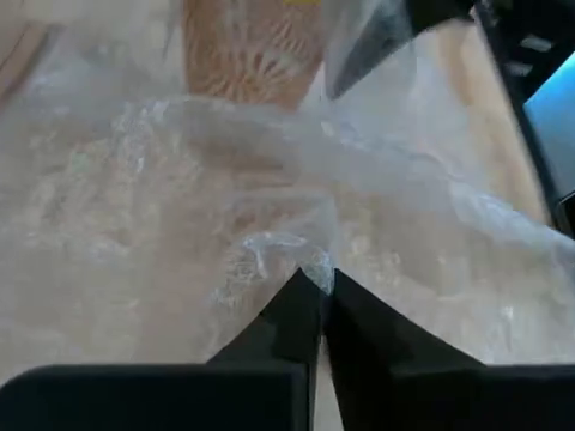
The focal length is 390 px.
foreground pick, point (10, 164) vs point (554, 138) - point (10, 164)
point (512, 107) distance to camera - 14 inches
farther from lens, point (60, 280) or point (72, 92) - point (72, 92)
